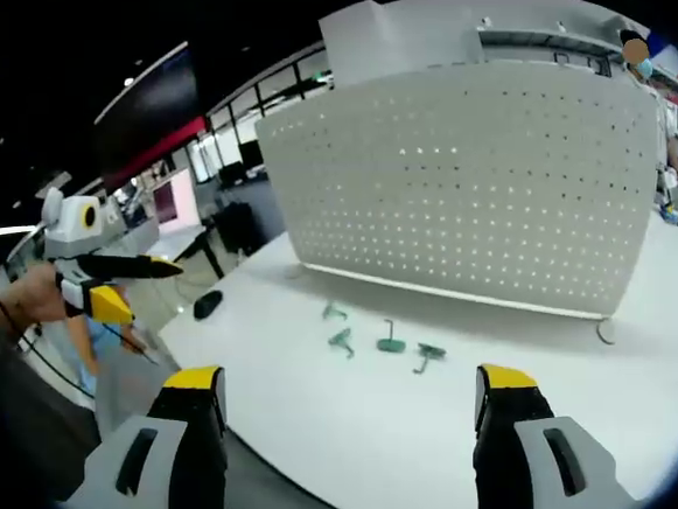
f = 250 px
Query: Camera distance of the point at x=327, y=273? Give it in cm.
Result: Around 56.9 centimeters.
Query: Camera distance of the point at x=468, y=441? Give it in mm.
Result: Approximately 192 millimeters.
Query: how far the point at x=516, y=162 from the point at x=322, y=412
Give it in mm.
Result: Best guess: 409 millimeters.
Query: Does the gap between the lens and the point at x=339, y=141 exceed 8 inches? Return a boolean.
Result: True
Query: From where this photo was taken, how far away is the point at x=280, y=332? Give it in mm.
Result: The depth is 436 millimeters.
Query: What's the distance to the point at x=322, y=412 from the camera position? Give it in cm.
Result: Maybe 28.1 centimeters.
